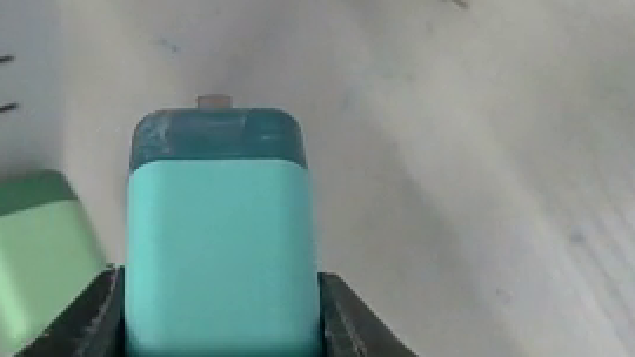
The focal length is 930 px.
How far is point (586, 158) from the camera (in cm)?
22.8
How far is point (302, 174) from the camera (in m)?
0.13
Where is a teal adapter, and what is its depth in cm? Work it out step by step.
Position in the image: (222, 261)
Edge pixels: (125, 295), (318, 295)
Apparent size = 318 - 125 = 193 px
Physical size ≈ 2.6 cm
Depth = focal length * physical size / apparent size = 930 * 2.6 / 193 = 12.5 cm
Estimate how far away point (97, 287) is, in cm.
13.4
